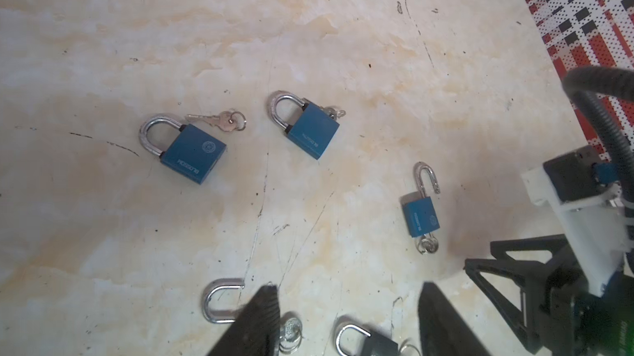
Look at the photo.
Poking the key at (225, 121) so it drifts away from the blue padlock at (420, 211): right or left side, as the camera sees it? right
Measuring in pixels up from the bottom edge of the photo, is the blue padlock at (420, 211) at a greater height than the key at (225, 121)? no
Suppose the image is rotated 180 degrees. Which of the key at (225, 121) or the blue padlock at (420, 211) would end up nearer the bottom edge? the key
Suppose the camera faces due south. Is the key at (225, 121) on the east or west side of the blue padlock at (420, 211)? east
